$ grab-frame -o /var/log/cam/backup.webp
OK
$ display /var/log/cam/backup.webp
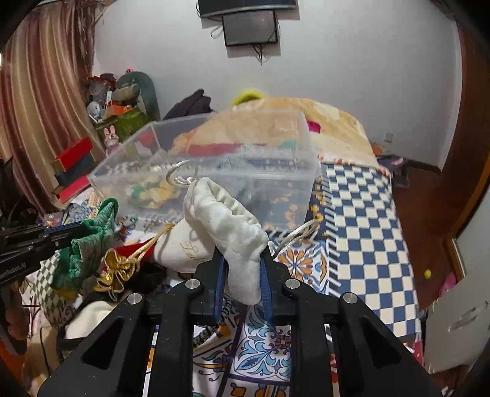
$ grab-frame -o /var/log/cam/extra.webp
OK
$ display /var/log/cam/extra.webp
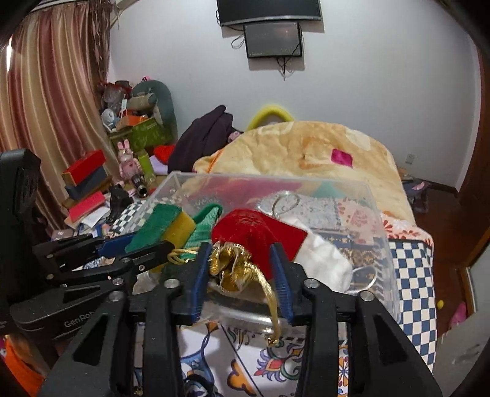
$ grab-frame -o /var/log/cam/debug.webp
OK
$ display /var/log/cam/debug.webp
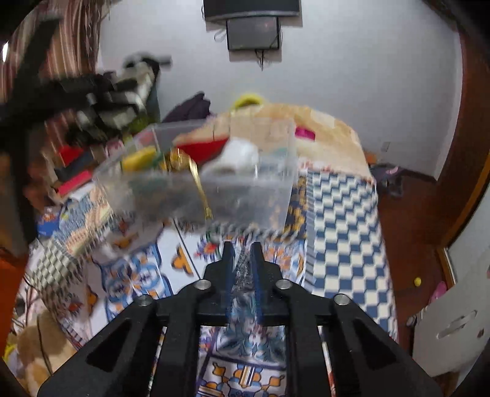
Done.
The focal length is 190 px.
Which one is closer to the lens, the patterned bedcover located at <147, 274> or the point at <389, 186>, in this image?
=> patterned bedcover located at <147, 274>
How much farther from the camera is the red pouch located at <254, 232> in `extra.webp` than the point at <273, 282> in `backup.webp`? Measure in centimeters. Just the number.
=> 4.8
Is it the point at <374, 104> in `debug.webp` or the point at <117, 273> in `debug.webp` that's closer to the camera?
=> point at <117, 273> in `debug.webp`
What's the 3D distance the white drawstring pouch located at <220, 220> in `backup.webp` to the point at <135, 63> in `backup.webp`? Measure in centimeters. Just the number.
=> 207.8
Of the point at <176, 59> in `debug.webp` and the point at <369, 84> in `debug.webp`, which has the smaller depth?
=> point at <369, 84> in `debug.webp`
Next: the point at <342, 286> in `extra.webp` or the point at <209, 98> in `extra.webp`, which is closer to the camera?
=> point at <342, 286> in `extra.webp`
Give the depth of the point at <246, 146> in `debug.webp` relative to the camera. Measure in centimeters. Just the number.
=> 19.5
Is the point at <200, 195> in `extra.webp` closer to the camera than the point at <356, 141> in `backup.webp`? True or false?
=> True
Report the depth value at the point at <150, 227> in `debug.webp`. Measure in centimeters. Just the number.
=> 22.9
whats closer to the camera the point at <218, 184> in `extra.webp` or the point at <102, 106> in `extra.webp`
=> point at <218, 184> in `extra.webp`
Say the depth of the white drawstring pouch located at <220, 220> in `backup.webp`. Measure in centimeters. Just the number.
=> 9.8
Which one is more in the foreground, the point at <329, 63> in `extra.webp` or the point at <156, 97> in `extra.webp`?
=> point at <329, 63> in `extra.webp`
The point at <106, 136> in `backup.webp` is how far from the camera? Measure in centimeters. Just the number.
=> 87.9
